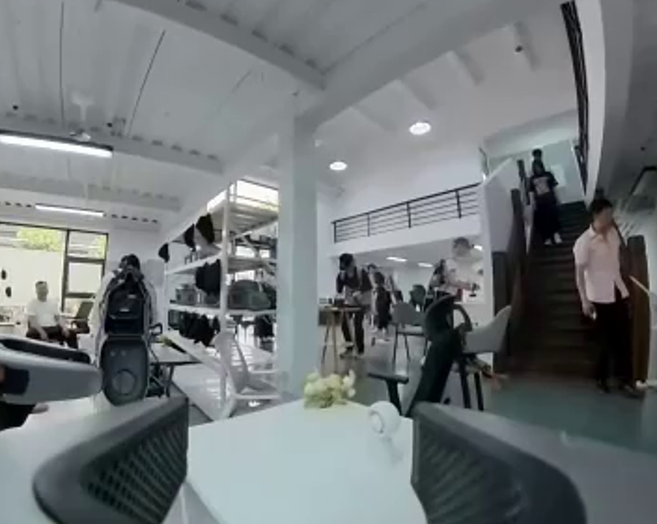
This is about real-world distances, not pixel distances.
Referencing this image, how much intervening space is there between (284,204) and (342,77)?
1.07 metres

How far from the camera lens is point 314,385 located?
3.068 ft

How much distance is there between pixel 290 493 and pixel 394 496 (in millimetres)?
196

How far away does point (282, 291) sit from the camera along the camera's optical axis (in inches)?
85.12

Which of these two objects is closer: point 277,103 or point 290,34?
point 290,34

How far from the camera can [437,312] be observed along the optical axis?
1065mm

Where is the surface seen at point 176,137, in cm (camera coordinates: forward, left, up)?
(273.5, 166.1, 141.4)

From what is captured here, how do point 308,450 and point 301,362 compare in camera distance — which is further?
point 301,362

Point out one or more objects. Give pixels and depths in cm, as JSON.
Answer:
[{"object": "fan", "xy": [383, 418], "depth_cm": 51.6}]

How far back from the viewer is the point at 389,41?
159.9cm

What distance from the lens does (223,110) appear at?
2.42m

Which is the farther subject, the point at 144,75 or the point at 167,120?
the point at 167,120

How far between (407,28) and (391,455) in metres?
2.15

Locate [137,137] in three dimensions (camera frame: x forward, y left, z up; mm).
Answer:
(2611, 2110, 1434)

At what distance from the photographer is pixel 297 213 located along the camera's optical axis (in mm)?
2178

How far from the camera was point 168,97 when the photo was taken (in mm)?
2108

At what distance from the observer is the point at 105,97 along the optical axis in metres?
1.90

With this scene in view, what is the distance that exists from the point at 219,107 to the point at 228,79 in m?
0.39
